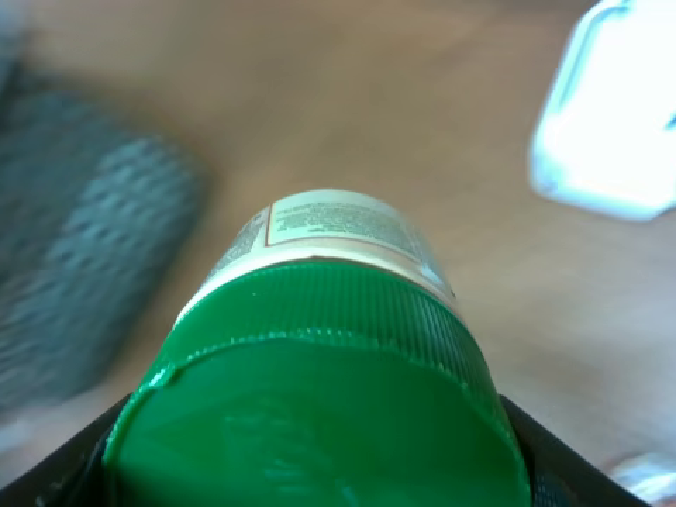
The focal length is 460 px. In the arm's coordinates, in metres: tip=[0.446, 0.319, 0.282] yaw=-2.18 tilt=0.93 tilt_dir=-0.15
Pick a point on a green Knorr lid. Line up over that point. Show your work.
Green Knorr lid: pixel (314, 400)
Spot straight below the gripper: (327, 419)
Gap right in the picture ≈ 0.018 m (as if seen from straight overhead; perspective puts the point's pixel left of the landing spot)
Gap up in the picture ≈ 0.002 m
Picture right, in the arm's axes = (cos(yaw), sin(yaw)) = (cos(-2.18), sin(-2.18)) = (-0.572, -0.820)
Picture up, in the arm's axes = (-sin(yaw), cos(yaw)) = (0.820, -0.572)
Move = gap right * picture right + gap up * picture up = 0.018 * (-0.572, -0.820) + 0.002 * (0.820, -0.572) = (-0.009, -0.016) m
New position = tip + move = (0.446, 0.319) + (-0.009, -0.016) = (0.437, 0.303) m
Distance to move = sqrt((-0.009)^2 + (-0.016)^2) = 0.018 m
Already lined up (within 0.02 m)? 0.018 < 0.02, so yes
